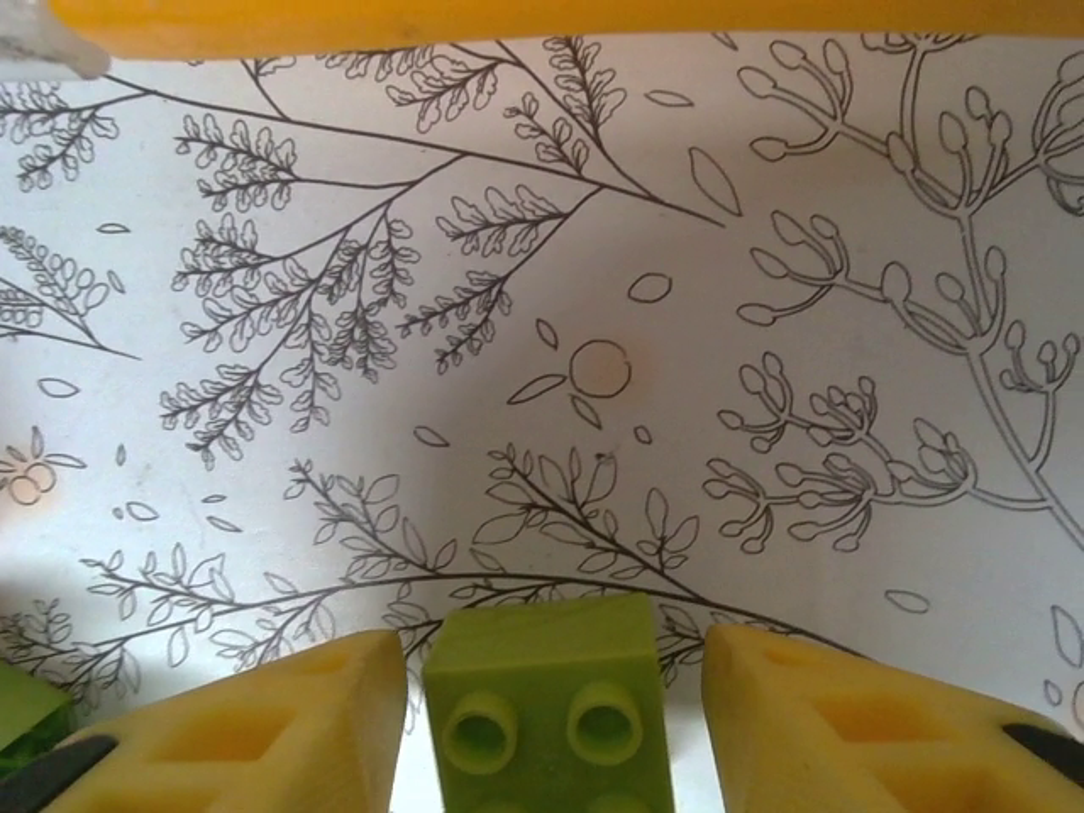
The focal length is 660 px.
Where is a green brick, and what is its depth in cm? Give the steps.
Location: (544, 693)
Edges: (430, 723), (663, 702)
Apparent span = sqrt((663 - 430)**2 + (723 - 702)**2) = 234 px
Actual span ~ 3.0 cm
Depth = focal length * actual span / apparent span = 660 * 3.0 / 234 = 8.5 cm
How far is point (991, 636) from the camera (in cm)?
10.0
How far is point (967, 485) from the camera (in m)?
0.097
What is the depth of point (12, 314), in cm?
10.4
